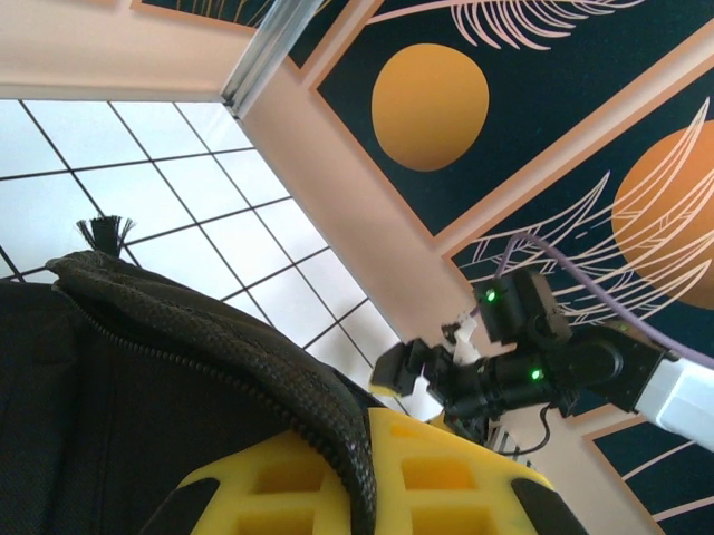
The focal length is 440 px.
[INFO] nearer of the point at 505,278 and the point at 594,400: The point at 505,278.
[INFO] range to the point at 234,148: 67.2 centimetres.
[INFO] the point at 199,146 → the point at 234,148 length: 6.5 centimetres.
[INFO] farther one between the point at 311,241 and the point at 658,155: The point at 311,241.
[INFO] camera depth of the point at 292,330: 54.9 centimetres.
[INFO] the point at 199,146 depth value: 61.9 centimetres.
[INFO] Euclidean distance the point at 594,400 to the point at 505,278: 35.4 centimetres.
